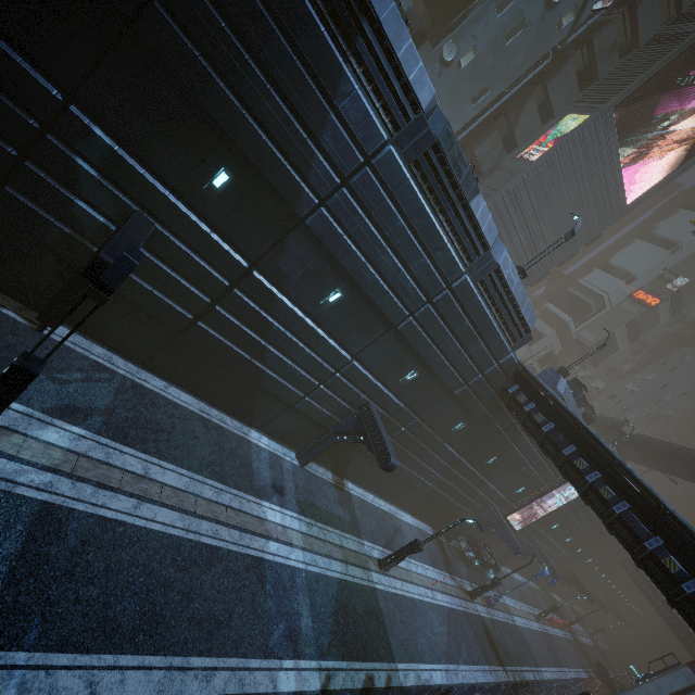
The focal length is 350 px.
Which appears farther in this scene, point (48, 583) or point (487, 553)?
point (487, 553)

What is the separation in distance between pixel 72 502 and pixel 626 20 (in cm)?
3893

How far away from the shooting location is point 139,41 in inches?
327

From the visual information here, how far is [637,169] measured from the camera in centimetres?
2997

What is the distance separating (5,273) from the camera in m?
10.5

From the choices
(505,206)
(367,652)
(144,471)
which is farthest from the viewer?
(505,206)

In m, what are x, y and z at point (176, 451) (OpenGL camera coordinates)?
(-5.99, -3.63, -12.17)

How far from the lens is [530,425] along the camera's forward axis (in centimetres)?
1719

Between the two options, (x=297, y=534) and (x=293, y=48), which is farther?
(x=297, y=534)

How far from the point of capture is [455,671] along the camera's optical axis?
17547 mm

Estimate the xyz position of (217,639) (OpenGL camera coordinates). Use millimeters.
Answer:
(-3489, -7840, -9344)

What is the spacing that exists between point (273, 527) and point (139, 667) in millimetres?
6179

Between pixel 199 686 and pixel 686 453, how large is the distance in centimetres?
4180

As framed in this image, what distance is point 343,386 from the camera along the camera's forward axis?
16250 millimetres

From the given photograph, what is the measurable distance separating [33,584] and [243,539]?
6.03 meters

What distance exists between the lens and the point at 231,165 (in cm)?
1023

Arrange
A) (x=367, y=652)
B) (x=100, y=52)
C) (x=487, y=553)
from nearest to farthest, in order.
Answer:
(x=100, y=52), (x=367, y=652), (x=487, y=553)

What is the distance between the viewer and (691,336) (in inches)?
2156

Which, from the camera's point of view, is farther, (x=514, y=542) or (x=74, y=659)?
(x=514, y=542)

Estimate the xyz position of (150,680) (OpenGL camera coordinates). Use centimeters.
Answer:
(-434, -734, -766)

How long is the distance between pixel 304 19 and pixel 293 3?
14.1 inches

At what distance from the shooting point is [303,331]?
1397 centimetres

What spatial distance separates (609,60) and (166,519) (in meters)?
36.8
